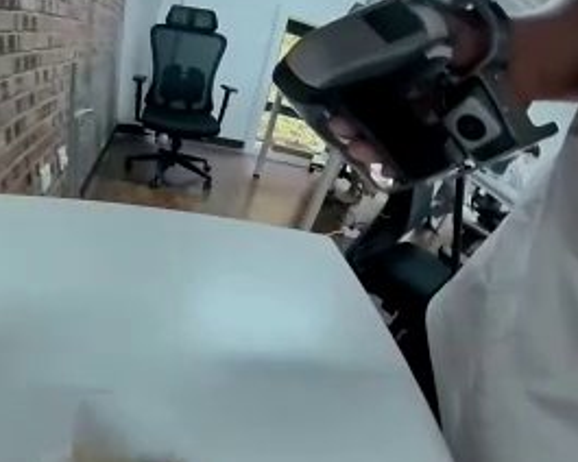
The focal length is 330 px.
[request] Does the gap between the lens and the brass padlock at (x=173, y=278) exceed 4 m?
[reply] can't see any brass padlock
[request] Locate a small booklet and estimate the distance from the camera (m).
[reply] small booklet not visible
